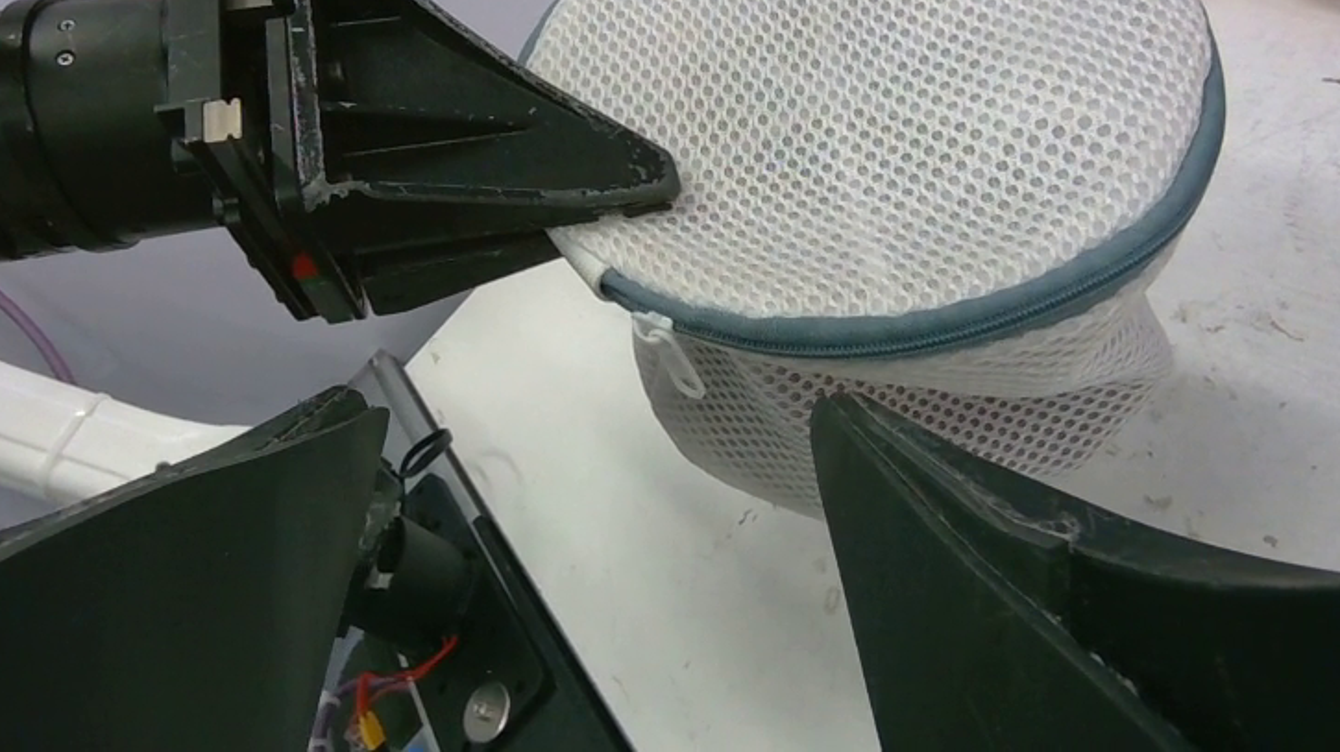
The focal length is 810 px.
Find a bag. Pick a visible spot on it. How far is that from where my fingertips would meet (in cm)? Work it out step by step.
Where the fingertips would meet: pixel (593, 406), depth: about 14.9 cm
Bag: pixel (901, 41), depth: about 18.4 cm
Forward = object depth - fingertip depth = 18.4 - 14.9 = 3.5 cm
Right of the fingertips: about 7.0 cm
Down from the fingertips: about -8.0 cm
Straight-line distance = sqrt(forward^2 + right^2 + down^2) = sqrt(3.5^2 + 7.0^2 + (-8.0)^2) = 11.2 cm
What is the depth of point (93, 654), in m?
0.067
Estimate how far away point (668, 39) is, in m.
0.202
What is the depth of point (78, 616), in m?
0.065
